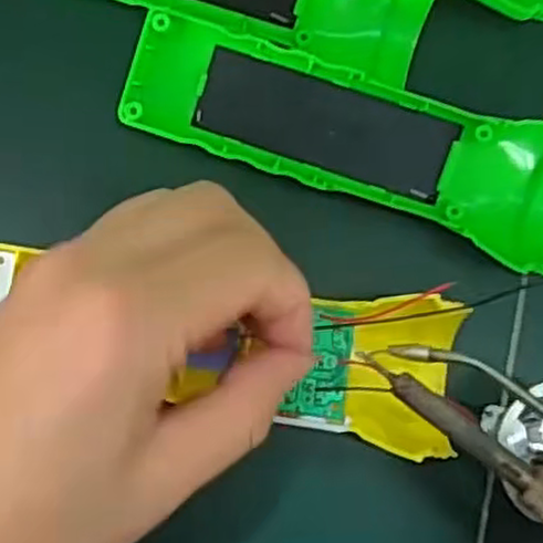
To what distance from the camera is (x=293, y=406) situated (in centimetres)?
25.9

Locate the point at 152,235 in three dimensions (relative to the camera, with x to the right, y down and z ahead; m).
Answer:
(-0.031, -0.010, 0.207)

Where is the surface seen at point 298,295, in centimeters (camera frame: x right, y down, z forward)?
(0.7, 0.7, 22.1)

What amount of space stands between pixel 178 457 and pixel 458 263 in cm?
13.4

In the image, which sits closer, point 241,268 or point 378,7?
point 241,268

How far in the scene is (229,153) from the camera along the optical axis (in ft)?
0.906

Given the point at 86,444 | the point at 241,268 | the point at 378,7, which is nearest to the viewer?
the point at 86,444

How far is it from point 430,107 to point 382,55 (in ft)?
0.120

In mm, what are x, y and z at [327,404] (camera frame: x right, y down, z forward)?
(18, 42, 261)

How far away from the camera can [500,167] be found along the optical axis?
0.280m

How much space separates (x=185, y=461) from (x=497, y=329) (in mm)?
143

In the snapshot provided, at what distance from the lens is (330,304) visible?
0.876 ft

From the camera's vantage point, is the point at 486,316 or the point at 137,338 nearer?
the point at 137,338

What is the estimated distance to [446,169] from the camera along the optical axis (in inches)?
11.34

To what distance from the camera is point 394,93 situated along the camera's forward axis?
0.278 metres

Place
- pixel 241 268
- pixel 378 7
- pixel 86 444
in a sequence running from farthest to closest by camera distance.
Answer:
pixel 378 7 > pixel 241 268 > pixel 86 444

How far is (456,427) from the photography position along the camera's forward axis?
0.236m

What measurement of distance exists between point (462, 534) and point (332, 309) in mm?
95

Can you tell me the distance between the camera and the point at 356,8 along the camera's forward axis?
29.0 cm

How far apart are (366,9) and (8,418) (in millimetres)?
194

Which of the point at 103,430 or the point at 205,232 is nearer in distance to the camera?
the point at 103,430

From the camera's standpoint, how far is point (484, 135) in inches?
10.83
